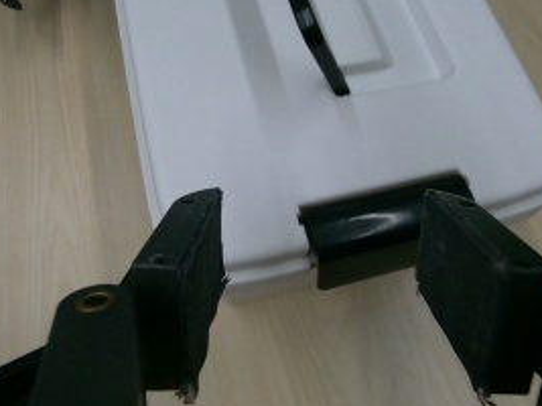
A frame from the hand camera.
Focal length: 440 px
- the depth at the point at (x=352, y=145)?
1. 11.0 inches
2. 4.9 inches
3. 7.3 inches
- 3
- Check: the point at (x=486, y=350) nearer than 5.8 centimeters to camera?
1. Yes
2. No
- 2
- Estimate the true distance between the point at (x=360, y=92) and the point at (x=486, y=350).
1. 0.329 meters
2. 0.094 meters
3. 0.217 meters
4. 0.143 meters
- 4
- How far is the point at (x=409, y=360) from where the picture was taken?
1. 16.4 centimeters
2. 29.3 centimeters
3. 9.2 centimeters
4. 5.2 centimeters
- 2
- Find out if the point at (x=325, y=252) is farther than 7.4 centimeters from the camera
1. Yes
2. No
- 1
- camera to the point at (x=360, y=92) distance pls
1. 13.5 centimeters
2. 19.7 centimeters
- 2
